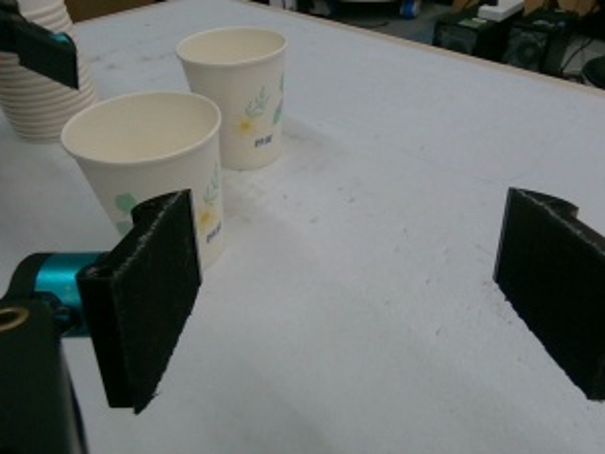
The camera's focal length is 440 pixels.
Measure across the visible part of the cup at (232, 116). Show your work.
Actual size ≈ 9.8 cm
Endpoints: (232, 29), (232, 167)
Apparent size = 167 - 29 = 138 px
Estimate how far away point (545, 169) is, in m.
0.313
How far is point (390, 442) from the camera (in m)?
0.171
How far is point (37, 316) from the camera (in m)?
0.068
